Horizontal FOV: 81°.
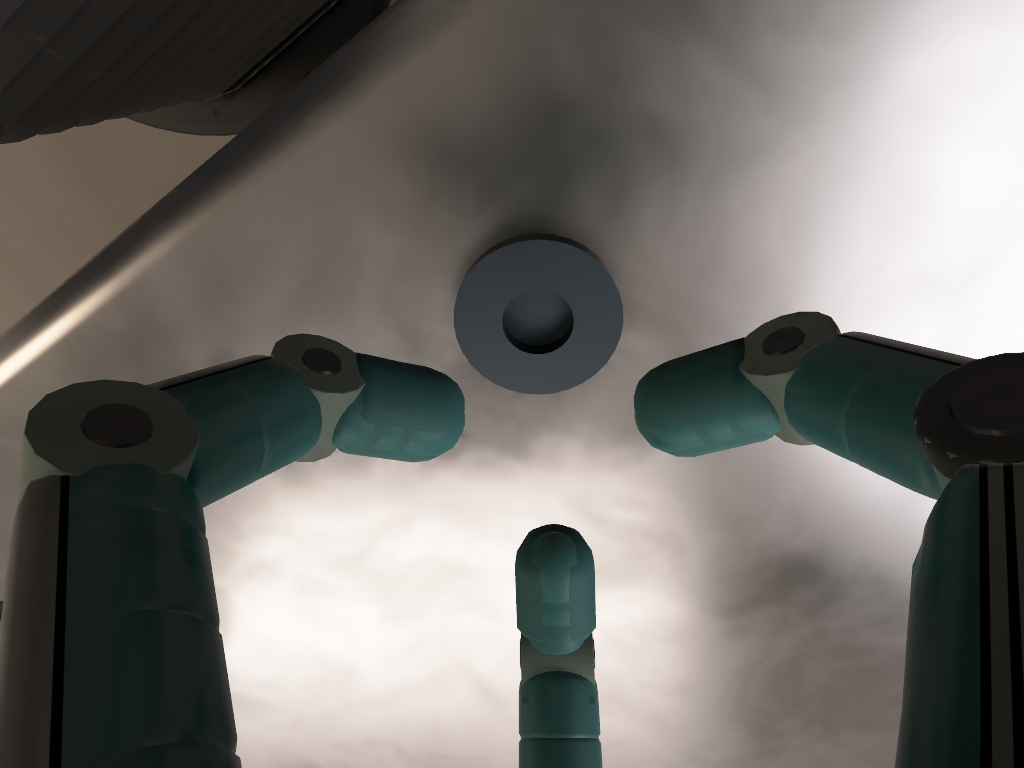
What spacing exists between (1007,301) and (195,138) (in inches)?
43.51

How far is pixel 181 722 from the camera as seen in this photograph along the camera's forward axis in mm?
51

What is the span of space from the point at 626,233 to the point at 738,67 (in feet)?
0.161

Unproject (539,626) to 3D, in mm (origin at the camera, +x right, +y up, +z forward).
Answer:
(6, -53, 130)

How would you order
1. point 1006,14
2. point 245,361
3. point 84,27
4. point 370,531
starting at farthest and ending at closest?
1. point 84,27
2. point 370,531
3. point 1006,14
4. point 245,361

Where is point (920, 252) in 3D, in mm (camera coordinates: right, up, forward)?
(119, 38, 173)

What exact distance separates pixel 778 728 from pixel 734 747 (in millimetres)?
26

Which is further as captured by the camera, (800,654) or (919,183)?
(800,654)

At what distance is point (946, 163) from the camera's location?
160 mm

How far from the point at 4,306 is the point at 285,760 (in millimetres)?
1232

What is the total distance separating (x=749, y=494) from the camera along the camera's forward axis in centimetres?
22.2

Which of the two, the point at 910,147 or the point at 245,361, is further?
the point at 910,147

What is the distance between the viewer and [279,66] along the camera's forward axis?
2.272 ft

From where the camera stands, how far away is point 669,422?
0.105 m

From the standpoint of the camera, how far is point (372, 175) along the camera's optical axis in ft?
0.549

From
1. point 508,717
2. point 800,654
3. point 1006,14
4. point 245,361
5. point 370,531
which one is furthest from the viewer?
point 508,717

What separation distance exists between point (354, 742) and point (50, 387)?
236 millimetres

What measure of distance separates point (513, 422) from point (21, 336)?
6.71 inches

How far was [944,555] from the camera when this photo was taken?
2.28 inches

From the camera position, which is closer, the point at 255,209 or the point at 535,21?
the point at 535,21

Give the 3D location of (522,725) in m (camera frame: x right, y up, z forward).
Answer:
(0.002, -0.074, 0.128)

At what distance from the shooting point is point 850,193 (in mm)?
165

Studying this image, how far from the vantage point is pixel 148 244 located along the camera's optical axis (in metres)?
0.182
